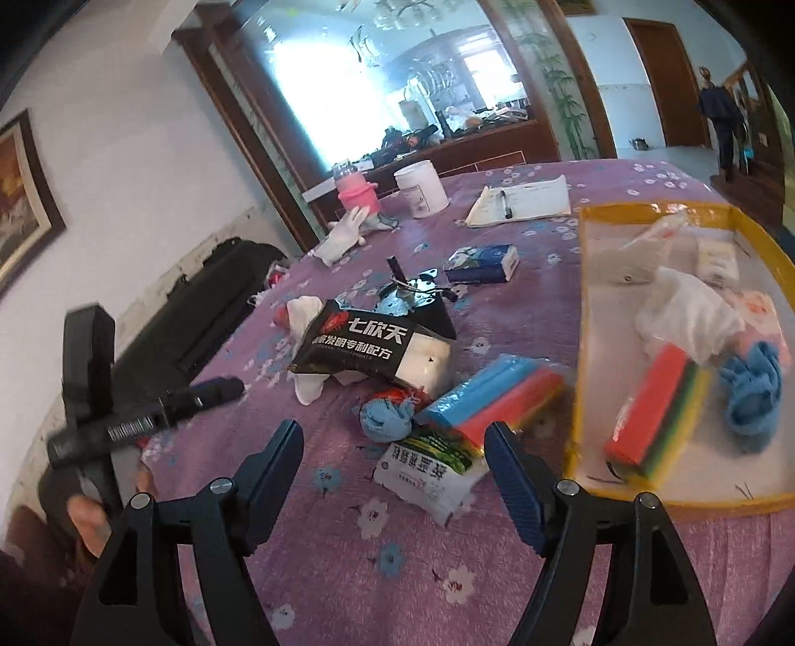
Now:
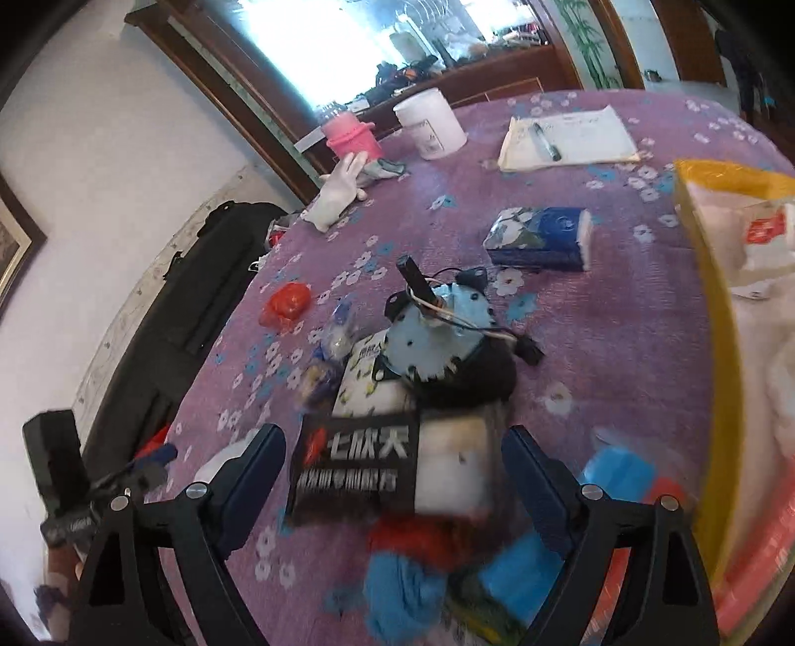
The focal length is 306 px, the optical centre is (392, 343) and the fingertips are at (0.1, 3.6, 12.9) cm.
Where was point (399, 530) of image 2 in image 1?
[382, 393]
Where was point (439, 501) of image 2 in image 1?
[412, 378]
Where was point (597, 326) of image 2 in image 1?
[510, 309]
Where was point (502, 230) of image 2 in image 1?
[455, 258]
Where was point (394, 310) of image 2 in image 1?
[382, 293]
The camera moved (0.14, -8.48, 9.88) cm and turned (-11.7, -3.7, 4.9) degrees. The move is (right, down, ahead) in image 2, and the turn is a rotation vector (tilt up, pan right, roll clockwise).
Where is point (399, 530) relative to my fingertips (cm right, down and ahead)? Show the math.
Same point in image 1: (382, 393)
Lens distortion: too large to triangulate
Depth ≈ 11.0 cm
Right of the camera ≈ 0.3 cm
Down from the camera ≈ 7.8 cm
From the fingertips = (right, down, depth) - fingertips = (0.3, 7.8, 11.0) - (0.1, 3.6, 12.9) = (0.2, 4.2, -1.9) cm
Between the fingers? no
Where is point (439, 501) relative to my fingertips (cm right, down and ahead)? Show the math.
Same point in image 1: (412, 378)
Lens distortion: too large to triangulate
Depth ≈ 11.1 cm
Right of the camera ≈ 1.9 cm
Down from the camera ≈ 6.4 cm
From the fingertips = (right, down, depth) - fingertips = (1.9, 6.4, 11.1) - (0.1, 3.6, 12.9) = (1.8, 2.8, -1.8) cm
Between the fingers? no
